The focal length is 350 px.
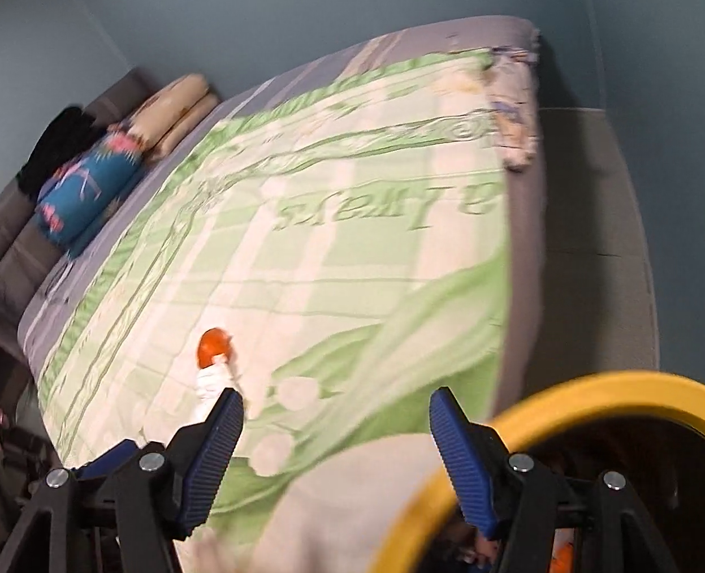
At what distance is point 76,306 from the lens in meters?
0.90

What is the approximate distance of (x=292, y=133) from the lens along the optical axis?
2.543 feet

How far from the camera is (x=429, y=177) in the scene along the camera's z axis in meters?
0.45

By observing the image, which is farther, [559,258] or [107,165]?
[107,165]

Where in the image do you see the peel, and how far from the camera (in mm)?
(214,347), 394 mm

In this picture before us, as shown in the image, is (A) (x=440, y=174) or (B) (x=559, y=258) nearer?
(A) (x=440, y=174)

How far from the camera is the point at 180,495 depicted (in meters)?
0.07

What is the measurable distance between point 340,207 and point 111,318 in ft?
1.98

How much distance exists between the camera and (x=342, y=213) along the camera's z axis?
18.83 inches

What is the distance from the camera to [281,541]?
23.2 centimetres

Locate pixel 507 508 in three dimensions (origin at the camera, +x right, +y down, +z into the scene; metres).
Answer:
(0.038, 0.052, 0.064)

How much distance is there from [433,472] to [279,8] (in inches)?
75.33

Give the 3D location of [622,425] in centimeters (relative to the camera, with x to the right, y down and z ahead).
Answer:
(16.8, 8.2, 15.3)

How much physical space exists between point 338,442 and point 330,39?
175.8cm

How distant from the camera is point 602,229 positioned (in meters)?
0.80

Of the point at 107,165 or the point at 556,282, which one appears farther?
the point at 107,165

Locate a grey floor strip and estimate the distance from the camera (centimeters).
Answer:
(592, 228), 82.2 centimeters

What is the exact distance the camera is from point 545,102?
1226mm

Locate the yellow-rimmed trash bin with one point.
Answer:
(678, 391)

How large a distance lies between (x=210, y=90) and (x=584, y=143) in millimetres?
2134

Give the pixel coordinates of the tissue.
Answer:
(211,388)
